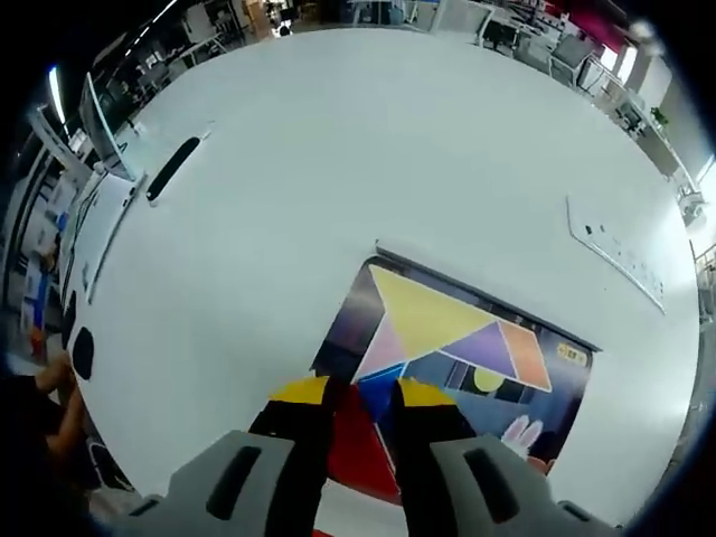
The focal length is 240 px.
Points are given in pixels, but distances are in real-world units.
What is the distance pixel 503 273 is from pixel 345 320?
0.122m

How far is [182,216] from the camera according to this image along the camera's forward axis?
0.208 m

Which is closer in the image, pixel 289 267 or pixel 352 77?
pixel 289 267

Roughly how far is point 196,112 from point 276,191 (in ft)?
1.225

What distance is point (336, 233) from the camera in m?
0.180

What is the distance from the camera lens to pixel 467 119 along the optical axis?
8.63 inches

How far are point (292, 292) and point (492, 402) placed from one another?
0.155m

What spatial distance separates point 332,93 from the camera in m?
0.255

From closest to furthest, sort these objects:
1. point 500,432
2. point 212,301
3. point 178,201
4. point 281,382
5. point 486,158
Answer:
point 500,432
point 281,382
point 212,301
point 486,158
point 178,201

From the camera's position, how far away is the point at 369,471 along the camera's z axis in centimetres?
10.2

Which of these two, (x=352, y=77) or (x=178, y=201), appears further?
(x=352, y=77)

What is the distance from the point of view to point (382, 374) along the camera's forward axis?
0.127 meters

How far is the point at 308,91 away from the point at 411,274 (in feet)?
1.010

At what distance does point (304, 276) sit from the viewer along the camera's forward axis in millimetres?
170

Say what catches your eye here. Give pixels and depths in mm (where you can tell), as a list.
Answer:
- white strip (615,252)
- small blue triangle (377,392): 123 mm
- white table (336,145): 213 mm
- dark pattern sheet (526,369): 114 mm

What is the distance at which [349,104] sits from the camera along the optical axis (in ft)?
0.787

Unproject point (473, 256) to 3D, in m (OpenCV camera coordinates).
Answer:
(0.084, -0.010, 0.163)

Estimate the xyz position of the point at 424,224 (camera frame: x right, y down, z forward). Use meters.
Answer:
(0.048, -0.036, 0.176)
